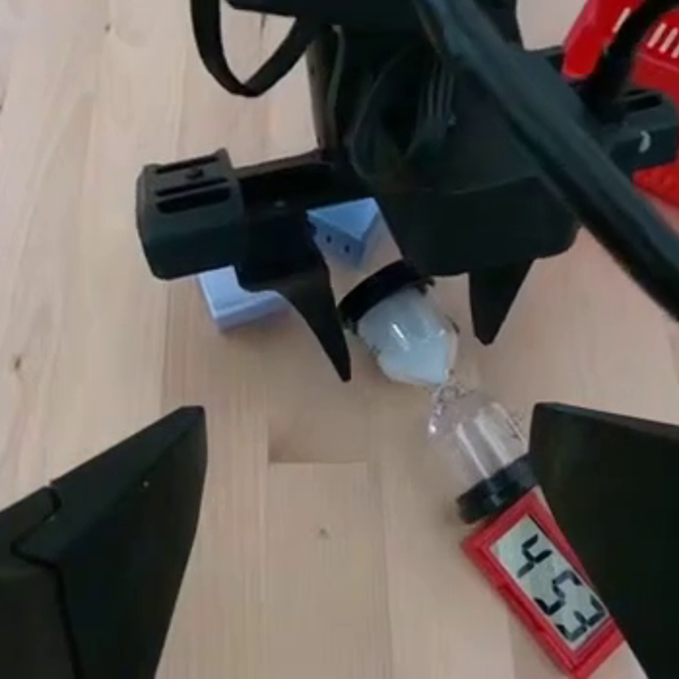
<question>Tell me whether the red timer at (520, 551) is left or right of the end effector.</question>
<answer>right</answer>
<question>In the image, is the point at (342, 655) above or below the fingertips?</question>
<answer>below</answer>
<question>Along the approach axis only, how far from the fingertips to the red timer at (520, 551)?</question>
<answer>about 0.106 metres</answer>
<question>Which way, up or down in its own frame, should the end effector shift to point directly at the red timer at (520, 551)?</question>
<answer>down</answer>
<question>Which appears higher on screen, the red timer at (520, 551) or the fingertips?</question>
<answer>the fingertips</answer>
